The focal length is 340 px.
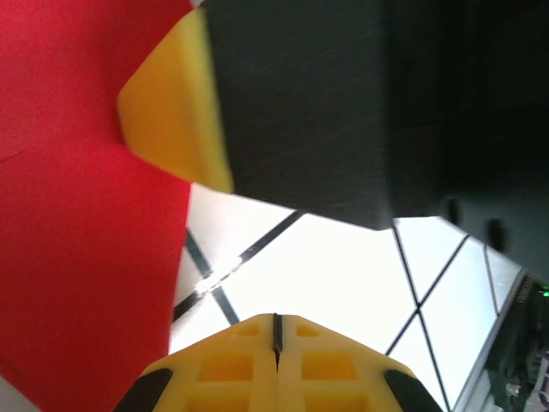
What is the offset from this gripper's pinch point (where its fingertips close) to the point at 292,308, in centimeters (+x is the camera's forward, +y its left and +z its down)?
(4.2, -0.6, 0.6)

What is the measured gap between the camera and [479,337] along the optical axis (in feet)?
0.865

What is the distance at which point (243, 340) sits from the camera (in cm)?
7.5

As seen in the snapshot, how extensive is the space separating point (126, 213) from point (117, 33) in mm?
49

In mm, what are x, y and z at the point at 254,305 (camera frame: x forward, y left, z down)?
(124, 7, 35)

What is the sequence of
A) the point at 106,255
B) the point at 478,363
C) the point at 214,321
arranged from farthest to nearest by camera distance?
the point at 478,363, the point at 214,321, the point at 106,255

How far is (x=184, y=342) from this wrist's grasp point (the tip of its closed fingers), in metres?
0.033

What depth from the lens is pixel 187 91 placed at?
65 millimetres

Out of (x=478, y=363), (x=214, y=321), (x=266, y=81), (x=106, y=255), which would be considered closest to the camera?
(x=266, y=81)

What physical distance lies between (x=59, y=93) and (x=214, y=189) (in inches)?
1.95

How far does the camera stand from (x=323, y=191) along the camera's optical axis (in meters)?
0.068

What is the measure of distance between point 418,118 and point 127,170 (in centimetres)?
7.5

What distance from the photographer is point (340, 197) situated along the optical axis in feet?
0.223

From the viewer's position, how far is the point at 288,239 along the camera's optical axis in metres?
0.133

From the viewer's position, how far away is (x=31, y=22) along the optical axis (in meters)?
0.079

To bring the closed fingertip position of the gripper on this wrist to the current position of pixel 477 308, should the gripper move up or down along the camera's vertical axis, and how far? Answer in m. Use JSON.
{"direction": "down", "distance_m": 0.043}

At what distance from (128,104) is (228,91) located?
35 millimetres

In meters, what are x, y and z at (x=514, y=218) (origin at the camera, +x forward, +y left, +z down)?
(0.057, -0.041, 0.002)

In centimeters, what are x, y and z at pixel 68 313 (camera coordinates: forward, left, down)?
(8.6, 5.2, 2.7)

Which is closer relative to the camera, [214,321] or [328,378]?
[328,378]

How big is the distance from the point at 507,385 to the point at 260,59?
0.344 metres

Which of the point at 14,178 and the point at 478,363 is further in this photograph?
the point at 478,363

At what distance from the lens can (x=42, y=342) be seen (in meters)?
0.082

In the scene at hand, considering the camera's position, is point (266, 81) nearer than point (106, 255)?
Yes

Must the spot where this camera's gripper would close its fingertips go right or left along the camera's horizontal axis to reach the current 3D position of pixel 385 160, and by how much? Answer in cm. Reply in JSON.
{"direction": "right", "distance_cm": 2.0}

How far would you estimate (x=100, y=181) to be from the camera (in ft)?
0.295
